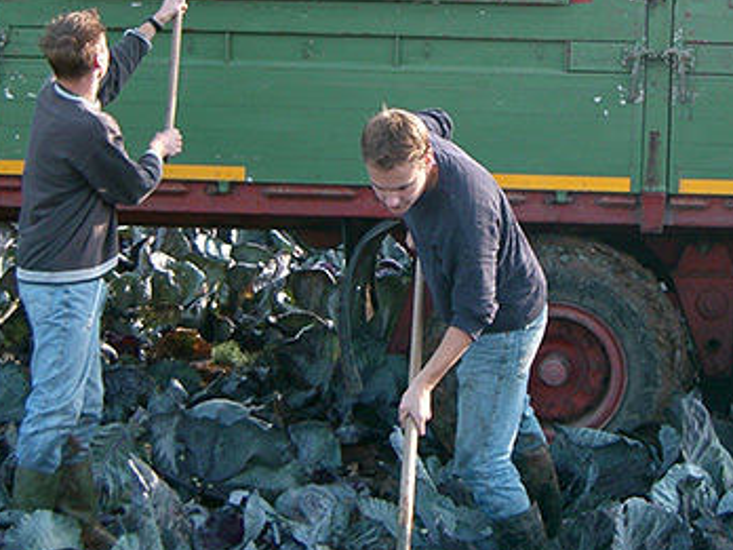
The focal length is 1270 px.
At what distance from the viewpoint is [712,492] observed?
4.49 meters

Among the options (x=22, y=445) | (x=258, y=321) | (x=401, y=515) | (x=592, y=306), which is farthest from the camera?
(x=258, y=321)

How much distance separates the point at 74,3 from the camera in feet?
17.8

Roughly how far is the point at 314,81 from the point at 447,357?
206 cm

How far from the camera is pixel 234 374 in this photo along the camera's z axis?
6.50 m

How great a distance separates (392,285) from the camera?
601 centimetres

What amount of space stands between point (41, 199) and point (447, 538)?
5.74 feet

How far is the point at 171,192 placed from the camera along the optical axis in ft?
18.0

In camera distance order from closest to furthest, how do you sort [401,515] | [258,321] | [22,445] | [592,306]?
[401,515] → [22,445] → [592,306] → [258,321]

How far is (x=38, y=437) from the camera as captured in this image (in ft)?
14.7

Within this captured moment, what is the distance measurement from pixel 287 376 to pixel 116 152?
2267 millimetres

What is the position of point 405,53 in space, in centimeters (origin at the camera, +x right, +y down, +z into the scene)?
(16, -94, 533)

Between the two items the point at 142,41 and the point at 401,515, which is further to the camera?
the point at 142,41

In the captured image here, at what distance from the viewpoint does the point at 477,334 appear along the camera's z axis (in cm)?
363

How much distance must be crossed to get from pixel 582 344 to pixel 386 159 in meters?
2.48

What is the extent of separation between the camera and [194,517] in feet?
15.3

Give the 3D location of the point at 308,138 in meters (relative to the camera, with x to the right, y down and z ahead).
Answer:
(-0.24, -0.58, 5.39)

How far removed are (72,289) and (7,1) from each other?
1.74m

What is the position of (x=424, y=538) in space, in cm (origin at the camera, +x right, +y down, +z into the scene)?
(20, 88, 432)

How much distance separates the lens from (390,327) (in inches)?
236

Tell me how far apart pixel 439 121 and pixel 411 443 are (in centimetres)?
114

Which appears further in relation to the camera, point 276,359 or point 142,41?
point 276,359

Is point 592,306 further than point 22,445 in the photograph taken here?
Yes
